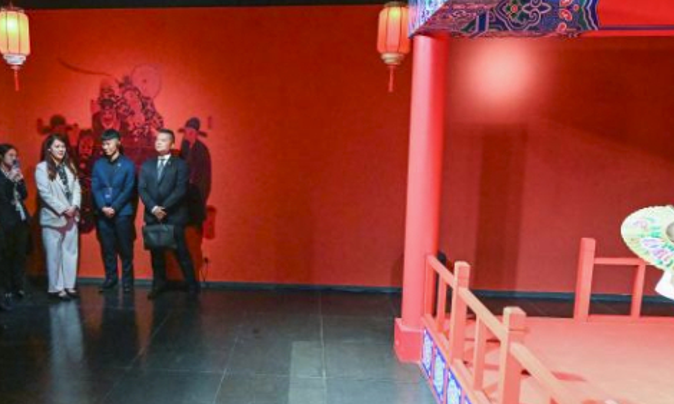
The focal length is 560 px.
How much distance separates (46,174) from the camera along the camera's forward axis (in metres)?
4.89

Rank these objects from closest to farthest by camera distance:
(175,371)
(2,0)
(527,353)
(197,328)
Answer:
(527,353) < (175,371) < (197,328) < (2,0)

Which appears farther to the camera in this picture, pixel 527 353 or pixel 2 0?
pixel 2 0

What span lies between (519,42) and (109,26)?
12.9 feet

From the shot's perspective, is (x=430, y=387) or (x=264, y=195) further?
(x=264, y=195)

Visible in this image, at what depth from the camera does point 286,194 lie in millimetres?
5682

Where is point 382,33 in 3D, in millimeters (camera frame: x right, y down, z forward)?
(313, -1258, 4342)

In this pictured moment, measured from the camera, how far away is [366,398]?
11.2 feet

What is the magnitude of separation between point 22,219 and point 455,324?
392 centimetres

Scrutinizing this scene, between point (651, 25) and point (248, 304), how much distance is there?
372cm

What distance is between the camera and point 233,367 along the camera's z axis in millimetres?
3756

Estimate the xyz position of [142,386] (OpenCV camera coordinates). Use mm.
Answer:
(-1232, 1169, 3364)

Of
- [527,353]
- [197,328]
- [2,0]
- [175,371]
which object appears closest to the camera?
[527,353]

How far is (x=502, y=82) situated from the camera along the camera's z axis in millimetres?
5593

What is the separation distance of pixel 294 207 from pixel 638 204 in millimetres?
3258

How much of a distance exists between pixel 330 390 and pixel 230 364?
766 mm

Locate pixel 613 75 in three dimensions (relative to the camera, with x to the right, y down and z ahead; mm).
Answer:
(2477, -1151, 5609)

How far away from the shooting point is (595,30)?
3677 mm

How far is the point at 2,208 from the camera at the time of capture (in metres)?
4.52

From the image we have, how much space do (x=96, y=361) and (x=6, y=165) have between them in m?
2.22

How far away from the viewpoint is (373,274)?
19.2ft

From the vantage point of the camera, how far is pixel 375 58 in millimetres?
5524

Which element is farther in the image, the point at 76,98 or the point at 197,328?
the point at 76,98
